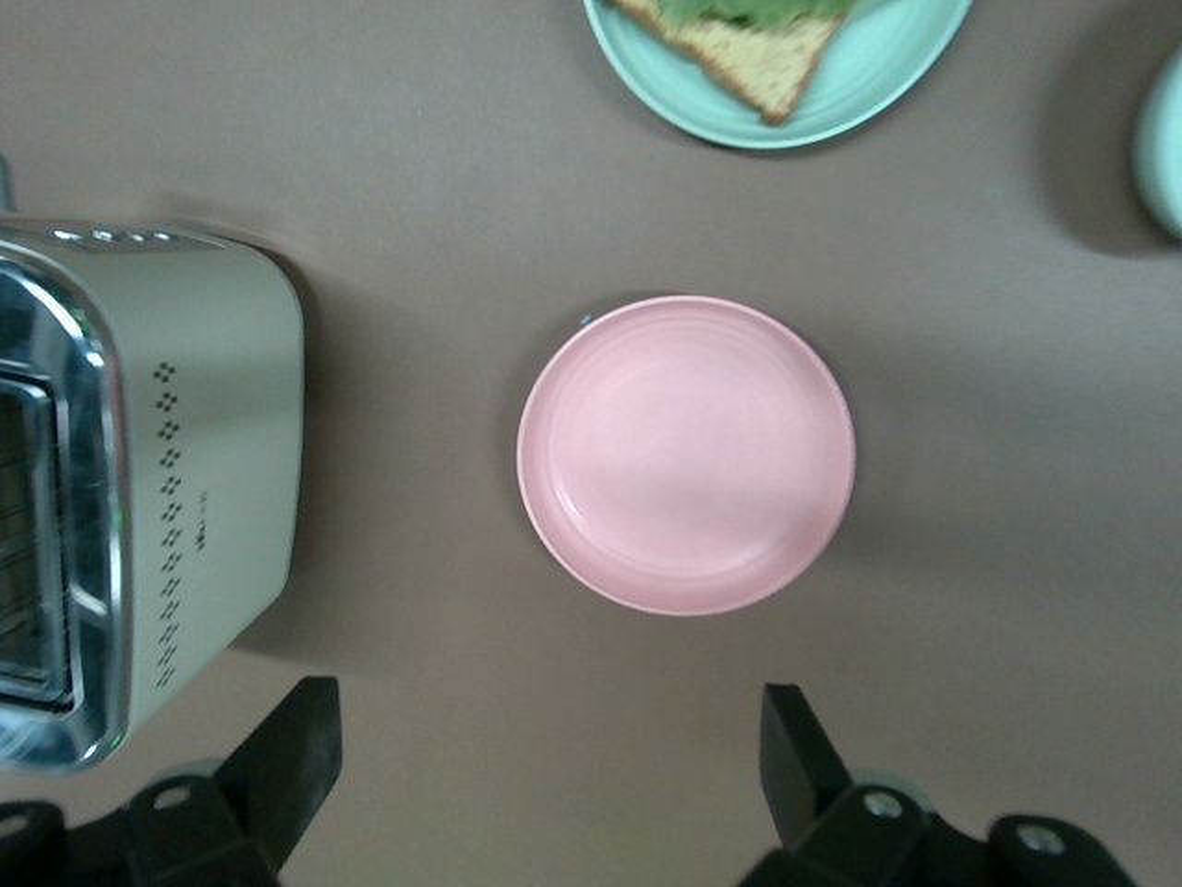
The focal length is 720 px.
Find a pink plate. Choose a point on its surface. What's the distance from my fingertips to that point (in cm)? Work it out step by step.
Where the fingertips would meet: pixel (551, 722), depth ≈ 16.4 cm
Pink plate: pixel (687, 435), depth ≈ 44.2 cm
Ahead = object depth − fingertip depth = 44.2 − 16.4 = 27.8 cm
Right of the fingertips ≈ 6.6 cm
Down from the fingertips ≈ -7.2 cm
Total distance = √(ahead² + right² + down²) = √(27.8² + 6.6² + (-7.2)²) = 29.5 cm
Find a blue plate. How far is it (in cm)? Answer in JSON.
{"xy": [889, 41], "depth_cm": 36.7}
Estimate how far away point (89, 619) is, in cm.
30.8
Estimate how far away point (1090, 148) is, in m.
0.379
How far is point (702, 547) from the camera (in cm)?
46.2
